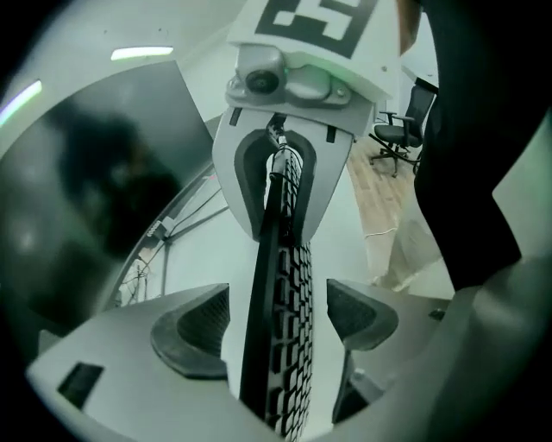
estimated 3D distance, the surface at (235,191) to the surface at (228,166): 2.3 cm
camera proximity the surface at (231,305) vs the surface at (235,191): the surface at (235,191)
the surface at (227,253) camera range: 27.0 cm
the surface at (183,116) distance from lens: 25.5 cm
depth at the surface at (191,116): 27.7 cm
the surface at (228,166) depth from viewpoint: 10.7 cm
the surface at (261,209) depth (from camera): 12.4 cm
